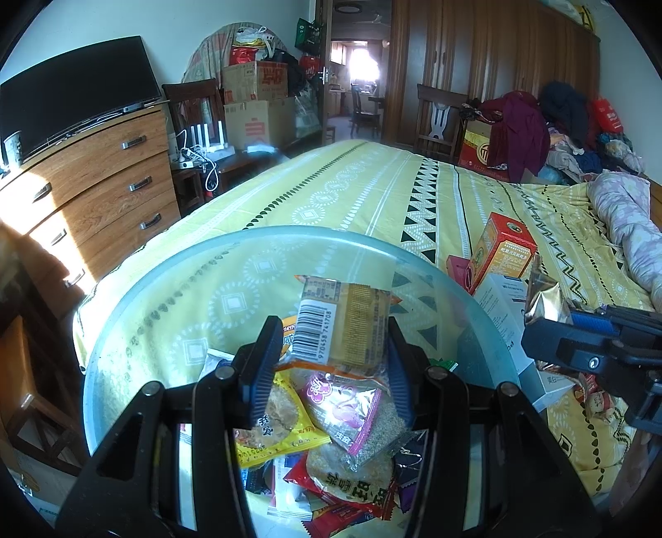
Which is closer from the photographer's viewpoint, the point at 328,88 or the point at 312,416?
the point at 312,416

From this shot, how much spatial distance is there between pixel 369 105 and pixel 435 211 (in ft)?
12.97

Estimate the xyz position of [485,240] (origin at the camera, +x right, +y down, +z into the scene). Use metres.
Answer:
(0.259, -0.037, 0.353)

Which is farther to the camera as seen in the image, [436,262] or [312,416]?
[436,262]

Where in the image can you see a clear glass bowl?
[174, 290]

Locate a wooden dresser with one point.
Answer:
(95, 195)

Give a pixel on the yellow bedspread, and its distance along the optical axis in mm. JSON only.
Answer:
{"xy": [372, 199], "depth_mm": 653}

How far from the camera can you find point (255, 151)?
1.38 m

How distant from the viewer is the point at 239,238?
26.6 cm

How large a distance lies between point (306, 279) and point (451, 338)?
19.6cm

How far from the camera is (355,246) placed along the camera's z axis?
28.8cm

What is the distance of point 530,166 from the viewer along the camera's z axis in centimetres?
115.4

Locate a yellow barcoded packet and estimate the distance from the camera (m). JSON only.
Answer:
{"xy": [346, 319], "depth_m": 0.100}

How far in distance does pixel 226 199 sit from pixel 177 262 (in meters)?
0.40

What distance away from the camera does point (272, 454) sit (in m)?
0.15

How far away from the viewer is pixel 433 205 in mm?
675

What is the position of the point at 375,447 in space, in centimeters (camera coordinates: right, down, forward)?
(3.8, 14.2, 15.4)

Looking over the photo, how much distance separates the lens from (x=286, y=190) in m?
0.65

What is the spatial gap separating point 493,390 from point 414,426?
1.20 inches

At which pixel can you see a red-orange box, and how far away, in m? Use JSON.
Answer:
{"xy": [503, 253], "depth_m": 0.306}

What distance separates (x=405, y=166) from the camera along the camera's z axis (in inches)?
36.56

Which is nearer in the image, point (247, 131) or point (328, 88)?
point (247, 131)
